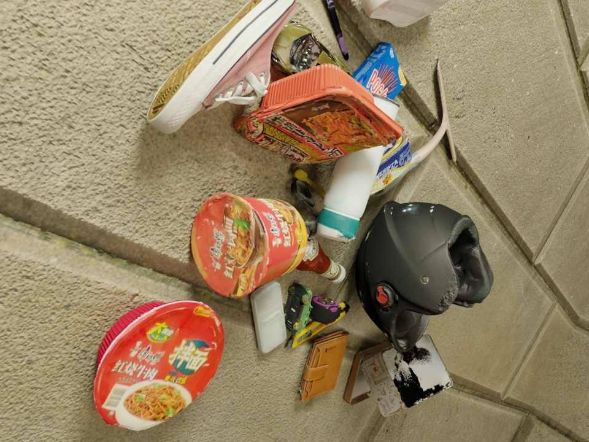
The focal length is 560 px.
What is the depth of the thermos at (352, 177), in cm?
85.4
